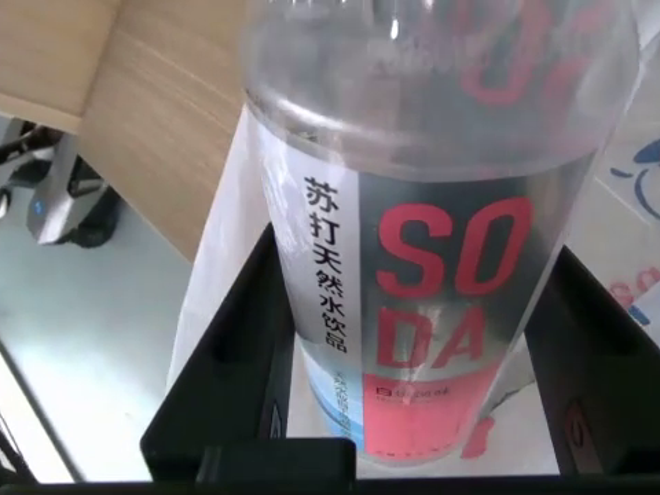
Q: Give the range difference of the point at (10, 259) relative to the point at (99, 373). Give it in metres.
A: approximately 0.46 metres
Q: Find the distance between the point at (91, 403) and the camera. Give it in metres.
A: approximately 1.58 metres
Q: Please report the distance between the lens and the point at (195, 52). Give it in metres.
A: approximately 0.41 metres
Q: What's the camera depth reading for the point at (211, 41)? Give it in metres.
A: approximately 0.40 metres
